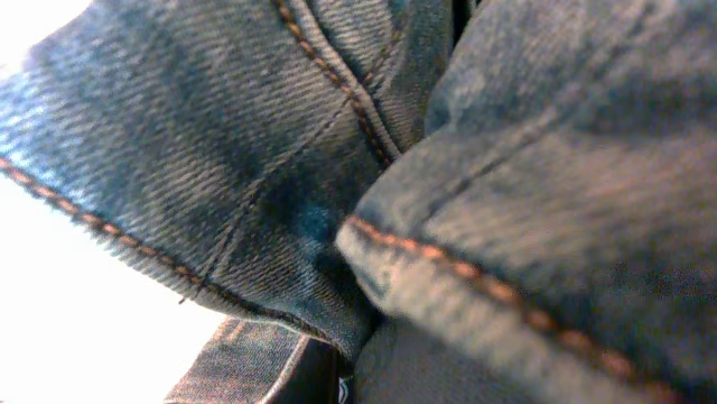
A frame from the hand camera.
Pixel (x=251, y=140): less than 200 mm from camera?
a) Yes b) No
a
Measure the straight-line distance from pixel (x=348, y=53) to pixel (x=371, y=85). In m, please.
0.009 m
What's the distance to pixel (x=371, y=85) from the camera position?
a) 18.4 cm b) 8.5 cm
b
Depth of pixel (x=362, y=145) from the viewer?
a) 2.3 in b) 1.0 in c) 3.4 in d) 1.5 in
c
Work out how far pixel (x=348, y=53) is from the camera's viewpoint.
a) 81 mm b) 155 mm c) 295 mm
a
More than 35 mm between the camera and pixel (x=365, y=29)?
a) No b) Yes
b
